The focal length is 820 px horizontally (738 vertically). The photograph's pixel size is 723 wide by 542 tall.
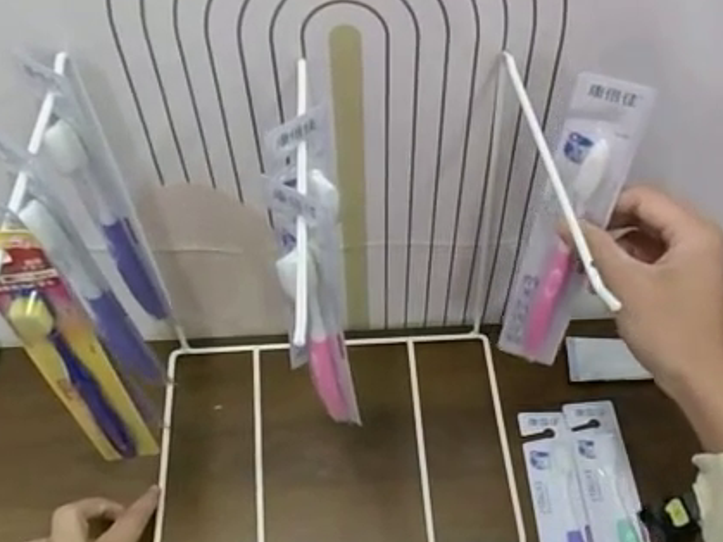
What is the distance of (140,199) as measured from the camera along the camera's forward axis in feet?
1.873

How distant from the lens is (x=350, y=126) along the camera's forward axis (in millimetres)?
522

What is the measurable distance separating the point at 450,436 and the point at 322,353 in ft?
0.619

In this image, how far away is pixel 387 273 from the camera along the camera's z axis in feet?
2.101

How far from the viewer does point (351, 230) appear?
602mm

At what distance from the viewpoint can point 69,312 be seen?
0.413 metres

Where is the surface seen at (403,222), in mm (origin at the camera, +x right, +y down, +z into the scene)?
(31, -36, 593)

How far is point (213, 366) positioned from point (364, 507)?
0.608 feet

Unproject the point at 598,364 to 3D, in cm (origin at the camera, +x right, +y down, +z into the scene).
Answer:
(19.5, 8.4, 65.8)

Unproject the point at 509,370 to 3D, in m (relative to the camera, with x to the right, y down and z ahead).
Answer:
(0.121, 0.089, 0.659)

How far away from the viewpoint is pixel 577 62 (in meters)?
0.489

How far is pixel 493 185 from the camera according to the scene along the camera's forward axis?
56.1cm

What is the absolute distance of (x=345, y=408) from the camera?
1.733ft

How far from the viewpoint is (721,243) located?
43.2 centimetres

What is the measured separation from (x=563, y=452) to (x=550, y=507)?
5.2 centimetres
